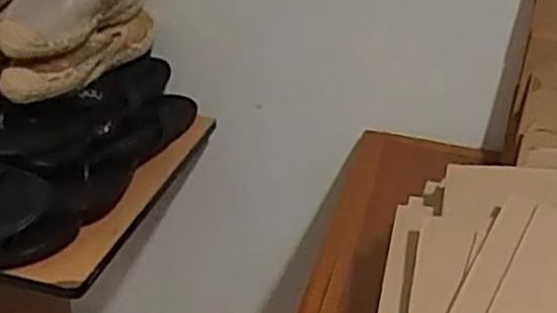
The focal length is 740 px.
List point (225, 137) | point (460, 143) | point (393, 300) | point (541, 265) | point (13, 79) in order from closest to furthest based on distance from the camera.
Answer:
1. point (541, 265)
2. point (393, 300)
3. point (13, 79)
4. point (460, 143)
5. point (225, 137)

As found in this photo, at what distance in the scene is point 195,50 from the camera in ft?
3.71

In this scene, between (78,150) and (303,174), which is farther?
(303,174)

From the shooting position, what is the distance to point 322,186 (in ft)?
3.70

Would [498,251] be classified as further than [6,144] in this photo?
No

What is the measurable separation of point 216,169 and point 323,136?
212 mm

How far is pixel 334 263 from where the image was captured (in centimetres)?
81.5

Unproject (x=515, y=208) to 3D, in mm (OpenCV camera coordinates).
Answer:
(191, 42, 587)

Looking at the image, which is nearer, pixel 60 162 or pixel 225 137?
pixel 60 162

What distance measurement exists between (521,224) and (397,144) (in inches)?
18.35

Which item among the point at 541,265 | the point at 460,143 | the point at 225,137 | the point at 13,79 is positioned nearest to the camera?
the point at 541,265

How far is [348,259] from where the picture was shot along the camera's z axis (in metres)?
0.81

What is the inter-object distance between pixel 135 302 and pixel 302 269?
0.35m

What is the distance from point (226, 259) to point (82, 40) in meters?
0.54

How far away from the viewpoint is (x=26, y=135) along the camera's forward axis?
87.8cm

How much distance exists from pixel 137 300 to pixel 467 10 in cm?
78.7

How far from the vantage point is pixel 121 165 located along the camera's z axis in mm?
877

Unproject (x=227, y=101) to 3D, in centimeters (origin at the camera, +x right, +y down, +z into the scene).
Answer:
(-7.6, -8.4, 113.1)

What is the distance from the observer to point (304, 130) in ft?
3.58

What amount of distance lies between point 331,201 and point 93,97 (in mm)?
392

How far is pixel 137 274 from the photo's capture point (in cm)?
137.0

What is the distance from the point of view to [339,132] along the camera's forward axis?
107.5 cm

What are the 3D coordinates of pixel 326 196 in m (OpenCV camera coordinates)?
(0.073, 0.061, 1.129)
